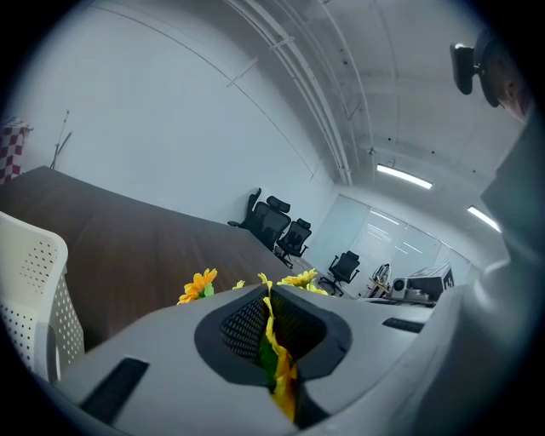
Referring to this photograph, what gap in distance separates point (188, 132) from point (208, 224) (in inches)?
47.90

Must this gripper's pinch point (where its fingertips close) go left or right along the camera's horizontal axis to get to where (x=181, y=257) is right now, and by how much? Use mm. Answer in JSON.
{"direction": "left", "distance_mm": 262}

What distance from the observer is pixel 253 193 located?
1974 mm

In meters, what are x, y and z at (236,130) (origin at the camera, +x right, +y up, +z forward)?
(-0.447, 1.093, 1.411)

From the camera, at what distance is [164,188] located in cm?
118.7

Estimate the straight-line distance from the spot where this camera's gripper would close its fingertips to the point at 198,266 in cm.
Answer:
31.6

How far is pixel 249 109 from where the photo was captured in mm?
1364

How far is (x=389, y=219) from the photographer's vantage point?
2545 mm

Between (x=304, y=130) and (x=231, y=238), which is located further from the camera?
(x=304, y=130)

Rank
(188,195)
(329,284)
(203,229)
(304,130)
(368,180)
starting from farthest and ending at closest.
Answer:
(368,180) → (329,284) → (304,130) → (188,195) → (203,229)

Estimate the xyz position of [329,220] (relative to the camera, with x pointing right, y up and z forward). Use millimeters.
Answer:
(1631, -83, 3476)

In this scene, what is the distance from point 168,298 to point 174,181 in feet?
4.884

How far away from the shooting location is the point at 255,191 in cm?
198.3

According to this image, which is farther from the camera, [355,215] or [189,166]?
[355,215]

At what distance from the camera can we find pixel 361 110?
178.9 centimetres

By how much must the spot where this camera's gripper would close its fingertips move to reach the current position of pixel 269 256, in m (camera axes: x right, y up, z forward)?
(-0.020, -0.159, 0.561)

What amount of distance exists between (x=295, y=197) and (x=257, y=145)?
1.328m

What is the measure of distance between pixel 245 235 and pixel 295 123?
2115 millimetres

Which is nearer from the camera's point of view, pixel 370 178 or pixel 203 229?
pixel 203 229

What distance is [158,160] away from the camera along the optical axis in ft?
3.394

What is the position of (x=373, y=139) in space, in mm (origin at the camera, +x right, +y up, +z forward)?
(2361, 1819, 2251)

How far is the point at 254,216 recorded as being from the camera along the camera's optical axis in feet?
5.384

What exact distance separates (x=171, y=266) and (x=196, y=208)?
146.0 centimetres

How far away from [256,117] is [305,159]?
128.4cm

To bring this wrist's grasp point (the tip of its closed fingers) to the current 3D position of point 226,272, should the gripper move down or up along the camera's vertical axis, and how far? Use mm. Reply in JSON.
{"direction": "down", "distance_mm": 119}

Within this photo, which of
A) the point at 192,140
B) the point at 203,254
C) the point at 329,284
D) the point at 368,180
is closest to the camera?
the point at 203,254

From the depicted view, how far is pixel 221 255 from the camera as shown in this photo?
1.459 ft
